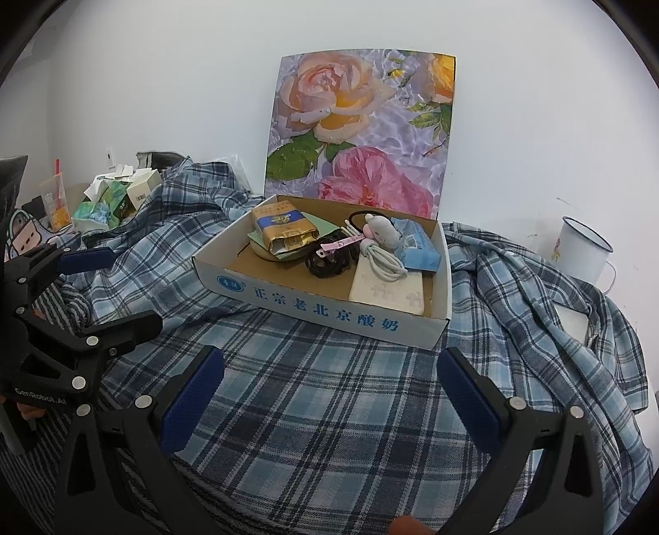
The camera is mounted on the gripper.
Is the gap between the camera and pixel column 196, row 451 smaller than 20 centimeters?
Yes.
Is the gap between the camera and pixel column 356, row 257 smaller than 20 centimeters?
No.
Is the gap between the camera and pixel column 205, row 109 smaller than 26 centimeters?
No.
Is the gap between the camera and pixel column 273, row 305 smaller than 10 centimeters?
No.
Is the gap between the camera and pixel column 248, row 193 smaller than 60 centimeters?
Yes.
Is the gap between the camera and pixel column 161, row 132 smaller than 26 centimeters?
No.
